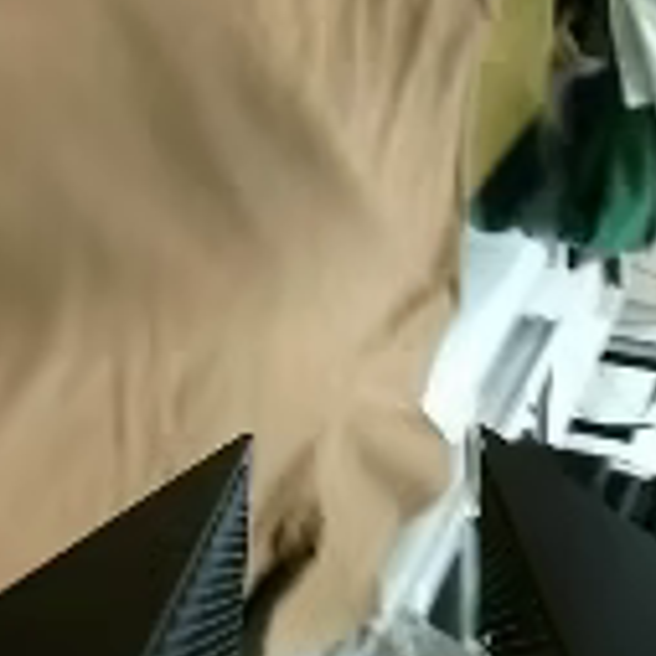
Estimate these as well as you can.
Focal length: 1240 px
the depth at point (581, 214)? Reply in plain English. I'd estimate 88.5 centimeters.
the depth at point (477, 400)? Reply in plain English. I'd estimate 85.6 centimeters.
the depth at point (570, 266)? Reply in plain English. I'd estimate 99.9 centimeters.
the depth at point (457, 260)? Reply in plain English. I'd estimate 68.6 centimeters.
the depth at point (90, 369)? Reply in plain English. I'd estimate 38.3 centimeters.
